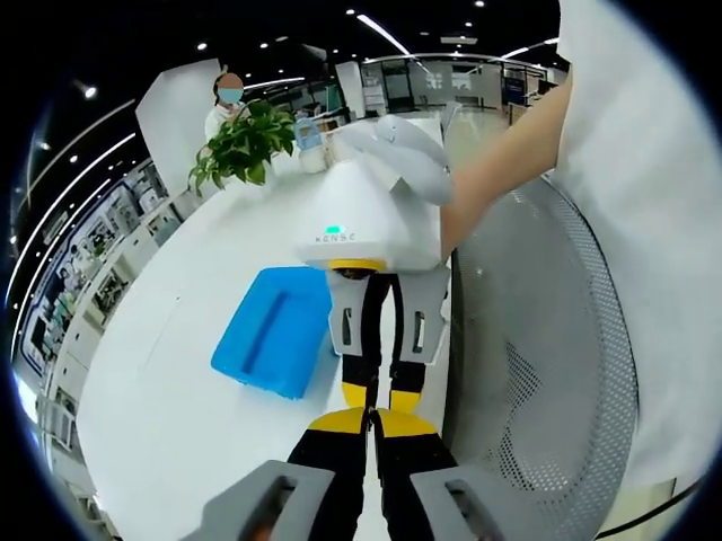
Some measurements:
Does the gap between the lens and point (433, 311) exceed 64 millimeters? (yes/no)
yes

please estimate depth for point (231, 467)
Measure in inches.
The camera is 7.4 inches from point (231, 467).

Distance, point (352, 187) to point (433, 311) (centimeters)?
Roughly 8.9 centimeters in a straight line.

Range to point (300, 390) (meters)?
Approximately 0.238 meters.

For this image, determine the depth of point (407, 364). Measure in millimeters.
The depth is 149 millimeters.

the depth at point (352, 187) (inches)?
That's 3.6 inches.

